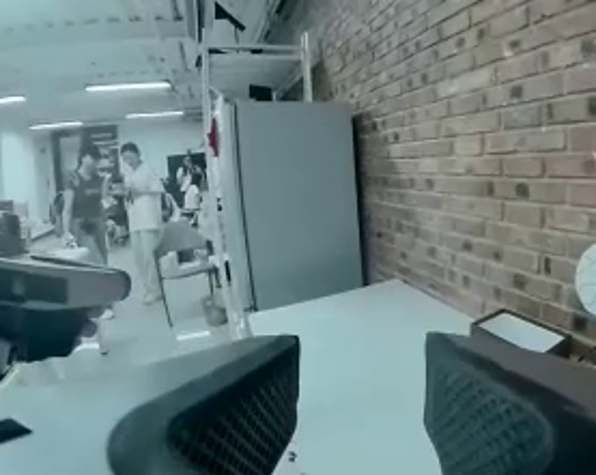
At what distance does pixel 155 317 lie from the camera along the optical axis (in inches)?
115.54

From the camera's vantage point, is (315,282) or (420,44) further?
(315,282)

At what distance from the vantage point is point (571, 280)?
56.6 centimetres

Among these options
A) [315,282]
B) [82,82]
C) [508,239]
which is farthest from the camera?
[82,82]

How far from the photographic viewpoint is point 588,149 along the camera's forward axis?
1.526ft

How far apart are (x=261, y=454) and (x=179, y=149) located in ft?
13.830

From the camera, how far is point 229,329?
254.6 cm

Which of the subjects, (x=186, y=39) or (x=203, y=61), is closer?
(x=203, y=61)

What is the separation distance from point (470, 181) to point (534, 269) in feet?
0.991

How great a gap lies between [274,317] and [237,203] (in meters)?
0.443

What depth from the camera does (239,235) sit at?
50.62 inches

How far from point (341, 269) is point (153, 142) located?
10.809 feet

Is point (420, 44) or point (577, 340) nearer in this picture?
point (577, 340)

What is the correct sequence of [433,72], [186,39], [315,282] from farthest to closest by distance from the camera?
1. [186,39]
2. [315,282]
3. [433,72]

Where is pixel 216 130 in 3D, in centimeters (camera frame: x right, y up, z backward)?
(-36.3, 45.1, -136.5)

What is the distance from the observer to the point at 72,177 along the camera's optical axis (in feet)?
11.581

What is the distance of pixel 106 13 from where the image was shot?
2.731 m

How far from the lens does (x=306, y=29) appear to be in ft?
6.226

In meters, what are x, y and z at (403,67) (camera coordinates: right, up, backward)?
(0.360, 0.598, -1.005)

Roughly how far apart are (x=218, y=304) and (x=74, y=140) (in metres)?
2.728

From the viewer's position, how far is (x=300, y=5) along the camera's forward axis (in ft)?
6.451

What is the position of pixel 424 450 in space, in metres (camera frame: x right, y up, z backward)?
(0.204, -0.386, -0.517)

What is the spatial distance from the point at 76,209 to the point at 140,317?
1622 millimetres
